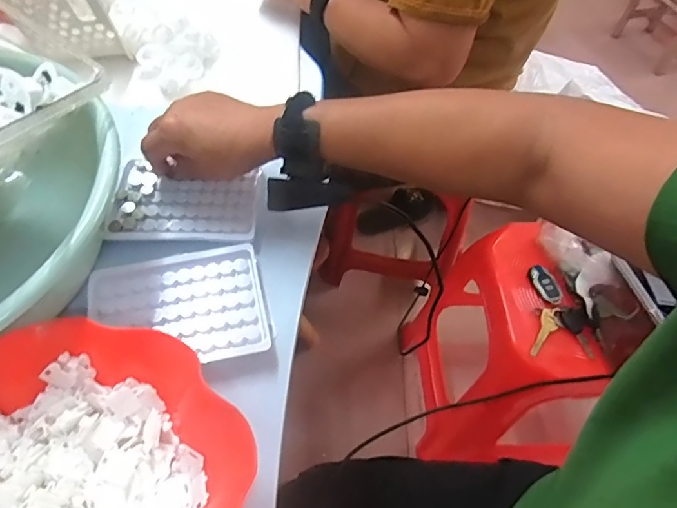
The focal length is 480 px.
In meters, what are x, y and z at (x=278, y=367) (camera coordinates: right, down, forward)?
(-0.046, 0.087, 0.365)

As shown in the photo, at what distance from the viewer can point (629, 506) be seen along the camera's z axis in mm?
223

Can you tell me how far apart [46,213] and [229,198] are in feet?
0.571

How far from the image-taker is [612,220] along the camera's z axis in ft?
0.882

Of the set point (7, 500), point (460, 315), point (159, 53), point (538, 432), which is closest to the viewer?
point (7, 500)

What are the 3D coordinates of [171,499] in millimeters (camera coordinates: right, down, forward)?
(-102, 150, 291)

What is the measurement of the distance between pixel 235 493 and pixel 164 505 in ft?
0.202

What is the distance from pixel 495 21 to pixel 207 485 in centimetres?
62.4

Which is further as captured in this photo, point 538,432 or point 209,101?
point 538,432

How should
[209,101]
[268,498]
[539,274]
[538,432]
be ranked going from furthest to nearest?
[538,432]
[539,274]
[209,101]
[268,498]

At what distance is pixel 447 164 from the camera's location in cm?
33.6

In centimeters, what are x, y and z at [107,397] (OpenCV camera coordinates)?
(-14.8, 9.2, 30.5)

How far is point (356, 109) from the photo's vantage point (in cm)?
35.8

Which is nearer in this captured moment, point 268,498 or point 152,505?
point 152,505

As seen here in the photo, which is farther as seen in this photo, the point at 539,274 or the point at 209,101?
the point at 539,274

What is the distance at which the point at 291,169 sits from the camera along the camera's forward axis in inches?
15.57

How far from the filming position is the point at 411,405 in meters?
1.035

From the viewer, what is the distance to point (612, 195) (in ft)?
0.861

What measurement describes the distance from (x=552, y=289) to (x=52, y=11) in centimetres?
73.3

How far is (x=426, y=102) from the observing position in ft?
1.117

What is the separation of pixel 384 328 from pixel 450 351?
171 mm

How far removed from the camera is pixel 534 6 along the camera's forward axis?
63.1cm

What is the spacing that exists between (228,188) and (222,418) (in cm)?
22.8
